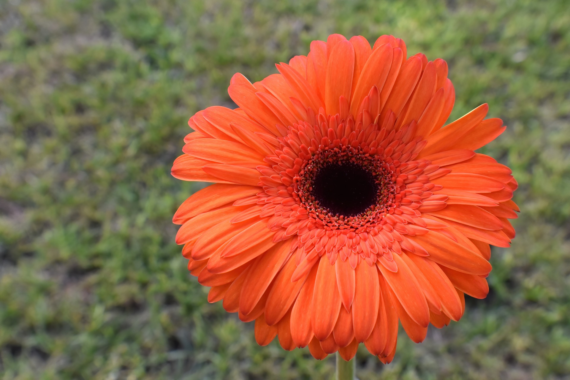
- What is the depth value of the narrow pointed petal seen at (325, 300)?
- 14.8 cm.
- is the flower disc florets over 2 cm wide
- Yes.
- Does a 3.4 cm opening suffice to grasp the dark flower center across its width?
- Yes.
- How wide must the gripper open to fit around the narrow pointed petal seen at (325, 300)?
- 0.7 cm.
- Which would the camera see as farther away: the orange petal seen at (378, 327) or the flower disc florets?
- The flower disc florets.
